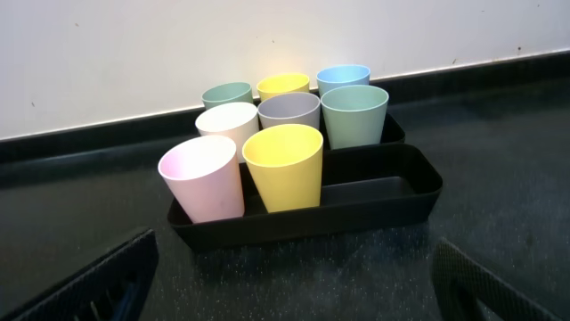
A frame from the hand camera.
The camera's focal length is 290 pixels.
> how far is the black tray at (383, 182) from the pink cup at (215, 201) in real life
7.5 in.
> camera to the black tray at (383, 182) distance pls
13.2 in.
> I need the width of the yellow cup at (281, 151).
2.6 in.
